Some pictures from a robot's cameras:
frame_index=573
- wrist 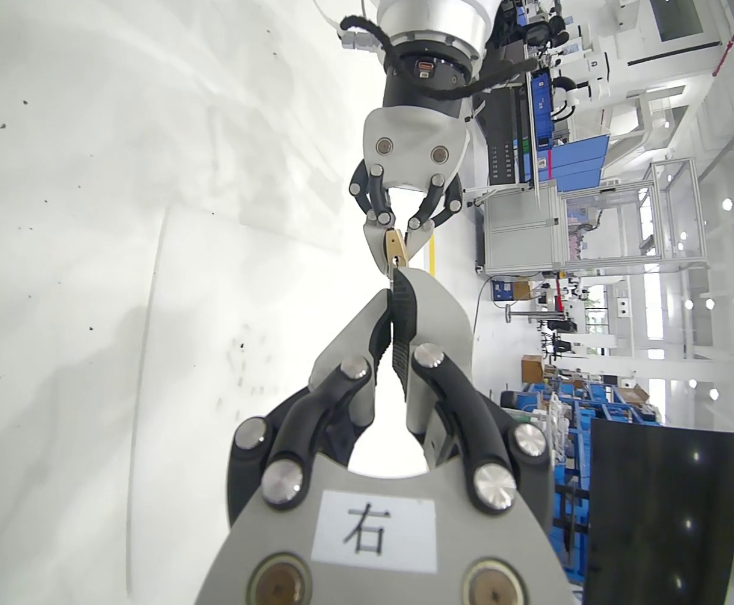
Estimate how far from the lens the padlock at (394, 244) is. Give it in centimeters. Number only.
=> 20.1
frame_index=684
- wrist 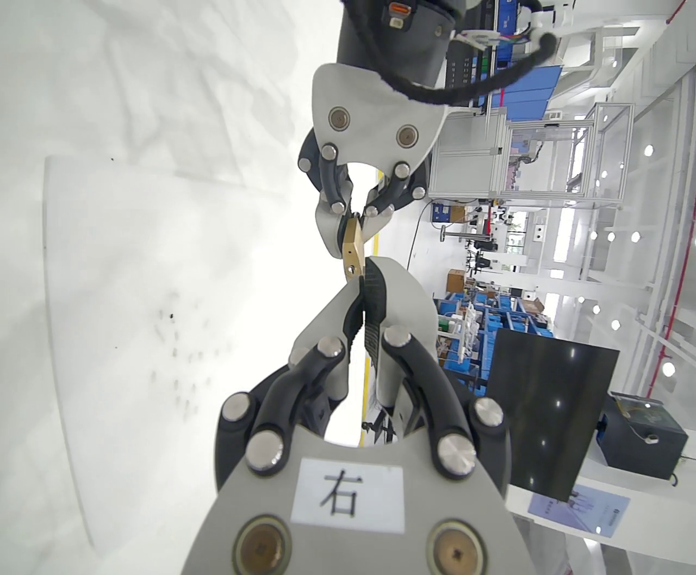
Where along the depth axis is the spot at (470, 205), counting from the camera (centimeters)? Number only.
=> 341.9
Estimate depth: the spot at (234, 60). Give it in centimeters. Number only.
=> 22.1
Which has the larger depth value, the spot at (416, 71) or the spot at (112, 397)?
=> spot at (112, 397)
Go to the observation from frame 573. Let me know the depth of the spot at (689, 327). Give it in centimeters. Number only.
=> 448.2
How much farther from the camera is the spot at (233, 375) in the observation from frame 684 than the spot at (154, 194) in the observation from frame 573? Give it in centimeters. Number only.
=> 5.5
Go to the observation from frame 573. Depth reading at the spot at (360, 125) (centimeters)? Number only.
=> 41.8
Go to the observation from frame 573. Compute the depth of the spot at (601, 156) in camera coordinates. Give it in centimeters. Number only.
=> 525.0
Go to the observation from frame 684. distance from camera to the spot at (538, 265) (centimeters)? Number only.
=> 569.5
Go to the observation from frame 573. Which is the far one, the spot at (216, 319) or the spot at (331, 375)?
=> spot at (216, 319)
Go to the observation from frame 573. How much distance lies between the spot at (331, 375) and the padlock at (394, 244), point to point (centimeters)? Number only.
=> 13.5
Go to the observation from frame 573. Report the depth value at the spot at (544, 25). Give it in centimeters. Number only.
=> 313.1
